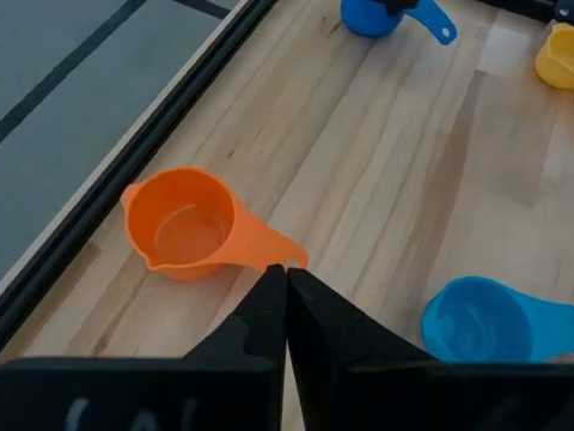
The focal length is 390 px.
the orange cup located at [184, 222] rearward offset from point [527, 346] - 5.7 cm.
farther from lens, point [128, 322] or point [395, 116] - Point [395, 116].
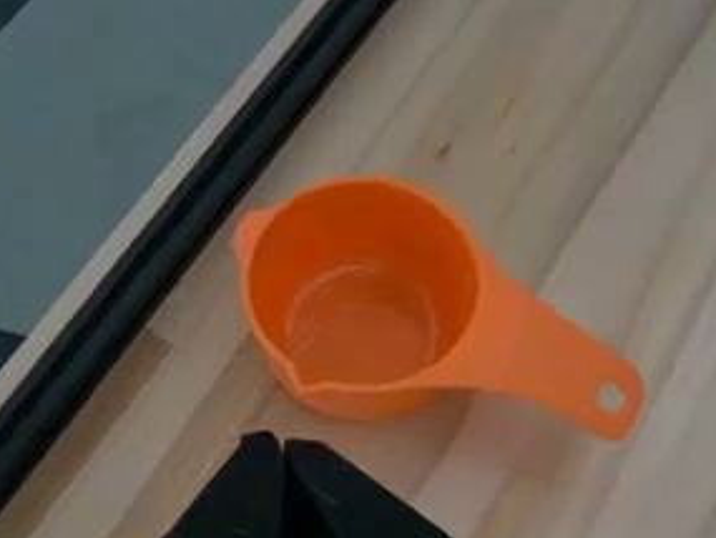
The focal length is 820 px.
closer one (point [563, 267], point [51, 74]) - Point [563, 267].
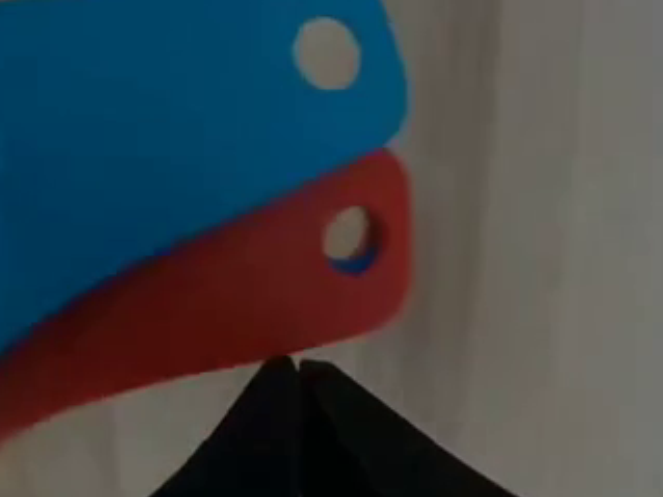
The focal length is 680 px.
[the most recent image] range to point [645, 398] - 16.9 cm.
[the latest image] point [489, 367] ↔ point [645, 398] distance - 4.0 cm.
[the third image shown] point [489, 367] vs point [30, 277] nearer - Point [30, 277].
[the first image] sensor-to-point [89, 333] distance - 29.5 cm.
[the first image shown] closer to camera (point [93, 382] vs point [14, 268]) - Point [93, 382].
